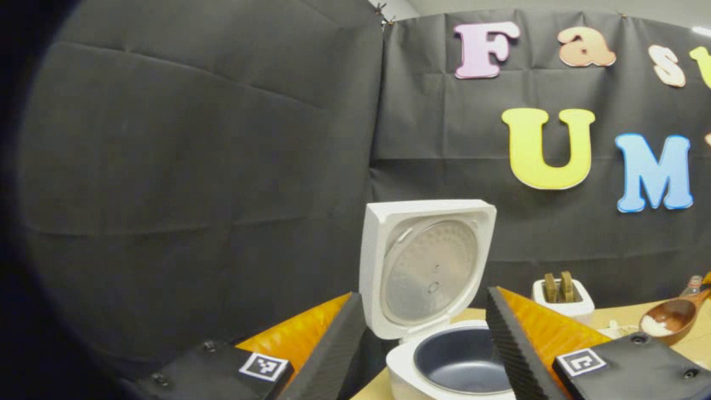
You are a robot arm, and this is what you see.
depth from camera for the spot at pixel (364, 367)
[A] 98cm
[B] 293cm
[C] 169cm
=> [A] 98cm
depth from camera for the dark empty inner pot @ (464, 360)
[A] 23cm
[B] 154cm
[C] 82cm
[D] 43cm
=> [D] 43cm
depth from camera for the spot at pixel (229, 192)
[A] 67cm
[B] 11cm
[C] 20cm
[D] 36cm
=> [A] 67cm
